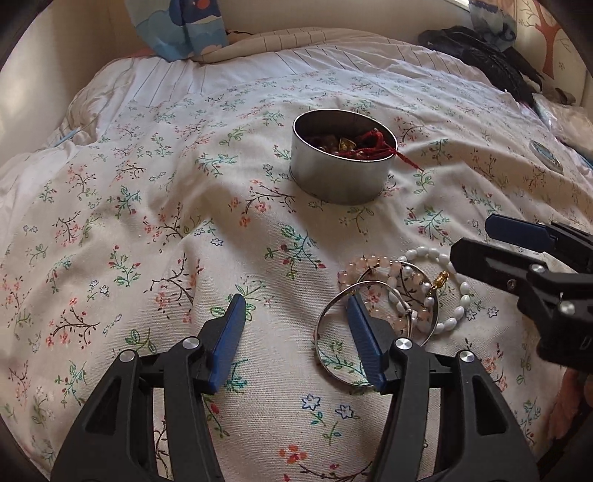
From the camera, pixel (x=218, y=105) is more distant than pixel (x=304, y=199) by 14.7 cm.
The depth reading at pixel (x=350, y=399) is 9.4 cm.
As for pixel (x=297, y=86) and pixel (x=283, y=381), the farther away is pixel (x=297, y=86).
